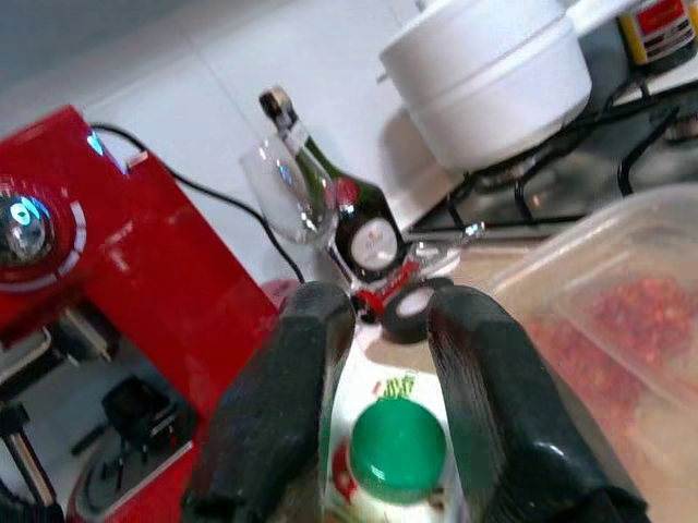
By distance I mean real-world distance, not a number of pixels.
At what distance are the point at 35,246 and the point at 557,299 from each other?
301 millimetres

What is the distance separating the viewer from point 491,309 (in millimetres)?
83

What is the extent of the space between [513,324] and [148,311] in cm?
28.9

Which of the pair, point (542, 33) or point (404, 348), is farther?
point (542, 33)

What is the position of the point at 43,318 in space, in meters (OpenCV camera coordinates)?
(-0.210, 0.036, 0.298)

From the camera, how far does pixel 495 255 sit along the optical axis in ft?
1.32

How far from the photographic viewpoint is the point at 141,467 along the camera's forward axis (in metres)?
0.35

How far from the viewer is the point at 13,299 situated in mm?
274

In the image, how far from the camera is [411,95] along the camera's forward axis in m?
0.50

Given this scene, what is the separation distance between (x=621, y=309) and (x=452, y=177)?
1.645 ft

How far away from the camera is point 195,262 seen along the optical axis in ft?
1.08

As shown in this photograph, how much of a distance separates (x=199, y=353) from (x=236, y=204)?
160 mm

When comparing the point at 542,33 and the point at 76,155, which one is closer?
the point at 76,155

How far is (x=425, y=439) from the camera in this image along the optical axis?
12.5 cm

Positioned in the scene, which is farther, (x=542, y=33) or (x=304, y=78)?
(x=304, y=78)

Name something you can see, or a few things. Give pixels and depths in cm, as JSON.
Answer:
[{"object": "green cap", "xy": [397, 450], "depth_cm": 12.2}]

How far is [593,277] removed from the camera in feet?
0.70

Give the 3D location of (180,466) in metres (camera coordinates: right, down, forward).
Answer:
(-0.129, 0.151, 0.330)
